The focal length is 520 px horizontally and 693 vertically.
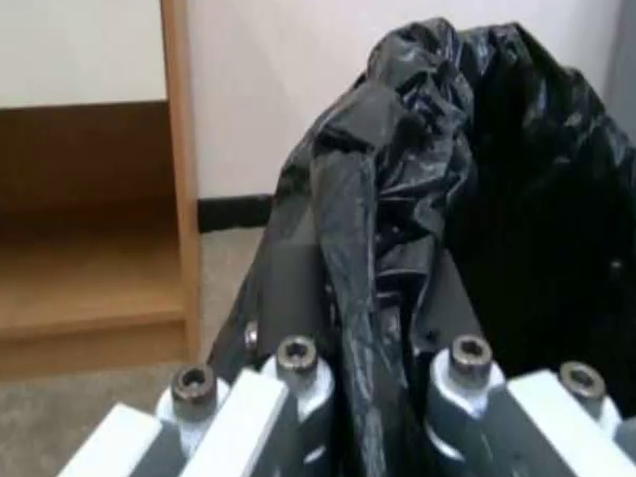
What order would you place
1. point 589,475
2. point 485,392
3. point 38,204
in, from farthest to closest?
point 38,204 → point 485,392 → point 589,475

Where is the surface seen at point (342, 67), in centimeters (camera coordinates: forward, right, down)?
(93.3, 4.5, -23.3)

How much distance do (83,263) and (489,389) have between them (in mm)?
748

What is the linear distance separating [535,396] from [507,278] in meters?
0.161

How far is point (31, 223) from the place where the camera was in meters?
0.828

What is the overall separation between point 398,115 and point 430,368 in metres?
0.067

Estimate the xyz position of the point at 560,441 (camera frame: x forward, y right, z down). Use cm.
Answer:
(6.9, 3.2, 2.0)

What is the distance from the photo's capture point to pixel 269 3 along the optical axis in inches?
34.29

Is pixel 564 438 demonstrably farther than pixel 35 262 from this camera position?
No

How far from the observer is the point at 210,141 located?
928mm

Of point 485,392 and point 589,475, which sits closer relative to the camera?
point 589,475

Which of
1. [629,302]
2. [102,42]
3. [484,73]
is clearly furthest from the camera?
[102,42]

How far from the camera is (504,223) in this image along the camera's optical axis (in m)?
0.219

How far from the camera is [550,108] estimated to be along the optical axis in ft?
0.672

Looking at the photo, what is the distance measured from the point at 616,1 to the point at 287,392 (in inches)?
44.86

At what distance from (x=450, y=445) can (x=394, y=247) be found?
4.0 centimetres

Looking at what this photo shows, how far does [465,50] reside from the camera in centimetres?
17.9

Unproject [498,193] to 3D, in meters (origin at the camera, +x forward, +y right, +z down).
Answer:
(0.213, 0.074, -0.014)

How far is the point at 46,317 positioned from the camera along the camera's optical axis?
64.2 centimetres

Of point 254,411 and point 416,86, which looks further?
point 416,86

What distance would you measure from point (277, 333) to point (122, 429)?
0.103 feet

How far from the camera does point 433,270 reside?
0.375 feet

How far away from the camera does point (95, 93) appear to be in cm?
55.2
